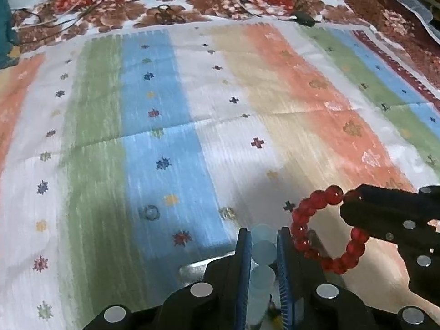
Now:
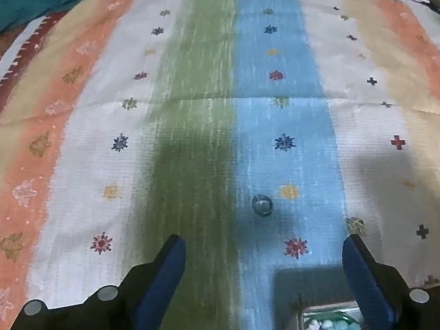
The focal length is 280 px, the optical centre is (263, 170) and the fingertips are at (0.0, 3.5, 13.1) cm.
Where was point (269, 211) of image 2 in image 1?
[157, 216]
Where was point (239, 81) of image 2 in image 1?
[126, 123]
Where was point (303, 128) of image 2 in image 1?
[177, 149]
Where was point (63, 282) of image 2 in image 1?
[17, 301]
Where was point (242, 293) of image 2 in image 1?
[147, 279]
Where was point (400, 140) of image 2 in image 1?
[259, 141]
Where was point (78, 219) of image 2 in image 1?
[20, 251]
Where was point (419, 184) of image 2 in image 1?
[282, 171]
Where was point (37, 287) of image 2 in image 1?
out of view
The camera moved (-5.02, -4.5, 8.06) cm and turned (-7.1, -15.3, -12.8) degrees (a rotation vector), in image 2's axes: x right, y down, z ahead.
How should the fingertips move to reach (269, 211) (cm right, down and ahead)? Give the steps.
Match in image 1: (157, 216)
Lens distortion: small
With the camera's turn undone = (157, 216) rotated by (7.1, 15.3, 12.8) degrees = (233, 164)
Disparity in y = 164 − 211 = -47 px
Pixels from centre = 164 − 170 = -6 px
Depth = (focal length × move down − pixels from centre × move ahead) ÷ disparity = (280 × (-4.5) − (-6) × 8.06) ÷ (-47) = (-1260 − (-48.36)) ÷ (-47) = -1211.64 ÷ (-47) = 25.8 cm
Right of the camera = (x − centre x) × depth ÷ focal length = (269 − 263) × 25.8 ÷ 280 = 0.6 cm
Down from the camera = (y − centre y) × depth ÷ focal length = (211 − 170) × 25.8 ÷ 280 = 3.8 cm
From the fingertips = (right, down, depth) − fingertips = (0.6, 3.8, 25.8) − (0.0, 3.5, 13.1) = (0.6, 0.3, 12.7) cm
If I closed now, would that point be between the fingertips? no
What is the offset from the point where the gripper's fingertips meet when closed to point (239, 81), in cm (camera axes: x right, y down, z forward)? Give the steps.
Match in image 1: (126, 123)
Lens distortion: too large to triangulate
Estimated depth ≈ 35.1 cm
Right of the camera ≈ -3.1 cm
Down from the camera ≈ -11.6 cm
From the fingertips = (right, down, depth) − fingertips = (-3.1, -11.6, 35.1) − (0.0, 3.5, 13.1) = (-3.1, -15.1, 22.0) cm
If I closed now, would that point be between the fingertips? no
